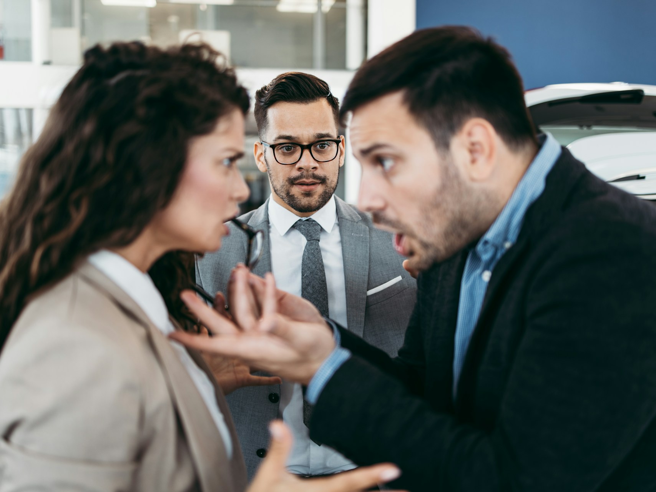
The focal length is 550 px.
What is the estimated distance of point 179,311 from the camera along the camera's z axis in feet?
4.18

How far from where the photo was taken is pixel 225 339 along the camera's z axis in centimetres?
91

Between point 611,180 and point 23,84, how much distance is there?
217 inches

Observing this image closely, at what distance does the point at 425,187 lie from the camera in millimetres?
1024

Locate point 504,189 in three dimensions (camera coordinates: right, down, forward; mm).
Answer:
(331, -107, 1039)

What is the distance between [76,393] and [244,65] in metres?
5.70

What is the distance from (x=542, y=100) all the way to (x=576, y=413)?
168 cm

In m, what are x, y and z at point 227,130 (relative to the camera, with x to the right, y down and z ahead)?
(-0.19, -0.21, 1.00)

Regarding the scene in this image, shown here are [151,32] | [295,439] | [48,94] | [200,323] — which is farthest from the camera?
[151,32]

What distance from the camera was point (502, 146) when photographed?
3.36 feet

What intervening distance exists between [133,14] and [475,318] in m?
6.08

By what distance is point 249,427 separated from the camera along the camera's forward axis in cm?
163

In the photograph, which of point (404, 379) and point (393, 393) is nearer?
point (393, 393)

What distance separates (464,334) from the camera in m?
1.13

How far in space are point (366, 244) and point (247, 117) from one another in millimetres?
799

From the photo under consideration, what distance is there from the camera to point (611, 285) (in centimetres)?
80

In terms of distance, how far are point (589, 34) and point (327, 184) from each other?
4662 mm

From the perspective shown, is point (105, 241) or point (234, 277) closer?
point (105, 241)

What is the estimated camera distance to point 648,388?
2.61 feet

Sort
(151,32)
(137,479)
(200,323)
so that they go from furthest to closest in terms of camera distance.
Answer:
(151,32), (200,323), (137,479)

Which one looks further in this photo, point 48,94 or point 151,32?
point 151,32

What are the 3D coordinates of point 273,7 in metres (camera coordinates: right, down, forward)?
(-0.63, -2.72, 6.23)

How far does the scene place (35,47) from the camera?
18.4 feet
